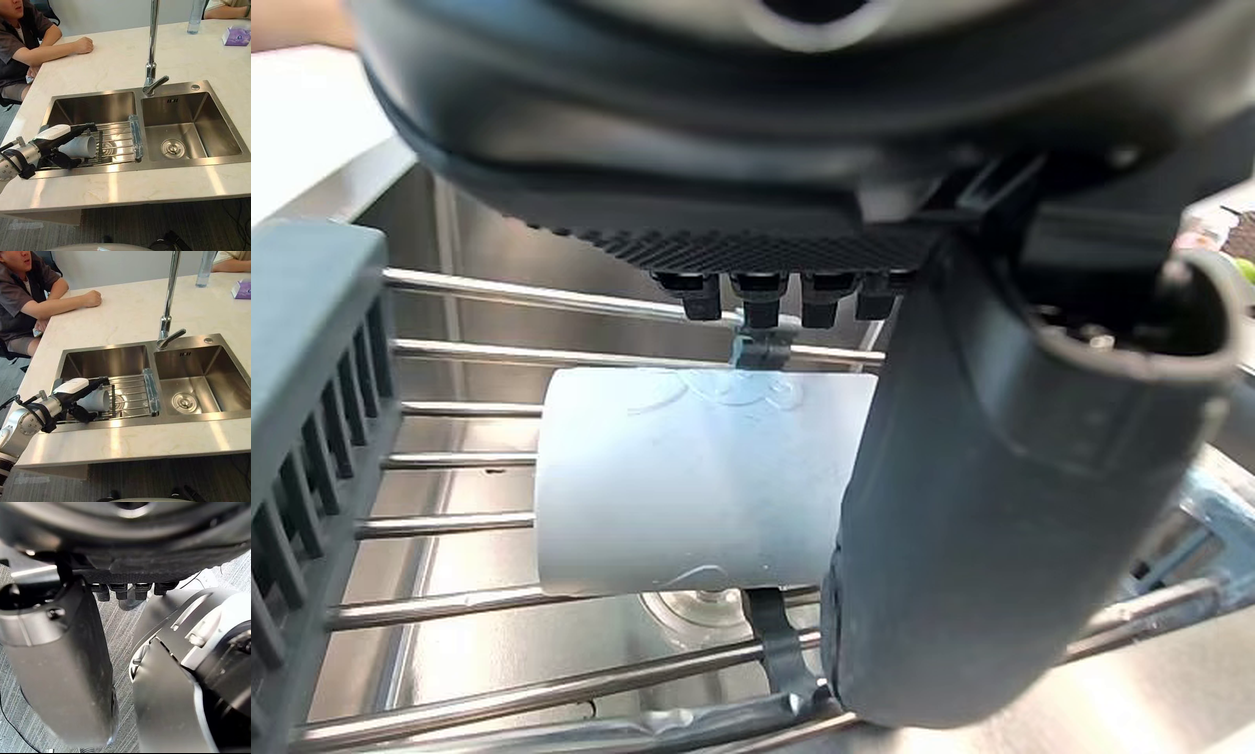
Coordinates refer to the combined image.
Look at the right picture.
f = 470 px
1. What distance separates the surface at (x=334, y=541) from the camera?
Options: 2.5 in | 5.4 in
5.4 in
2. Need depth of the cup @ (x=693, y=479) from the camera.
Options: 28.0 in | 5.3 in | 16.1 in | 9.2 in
5.3 in
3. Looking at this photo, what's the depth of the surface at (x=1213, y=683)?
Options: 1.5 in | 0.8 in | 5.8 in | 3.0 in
5.8 in
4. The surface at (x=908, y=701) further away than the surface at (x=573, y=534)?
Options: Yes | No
No
